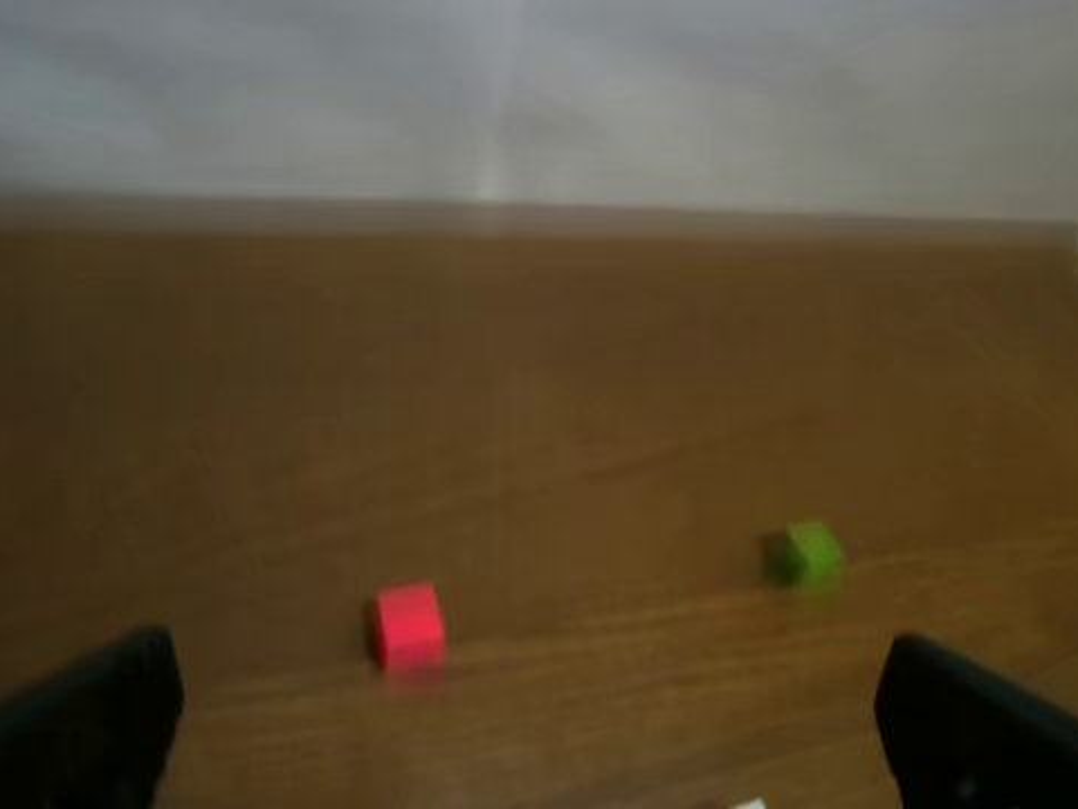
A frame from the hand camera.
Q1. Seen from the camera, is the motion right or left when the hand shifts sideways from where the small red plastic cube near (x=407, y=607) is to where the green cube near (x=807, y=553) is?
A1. Right

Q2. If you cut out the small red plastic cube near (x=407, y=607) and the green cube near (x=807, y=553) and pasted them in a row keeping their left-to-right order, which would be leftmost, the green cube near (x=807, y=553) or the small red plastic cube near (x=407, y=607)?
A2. The small red plastic cube

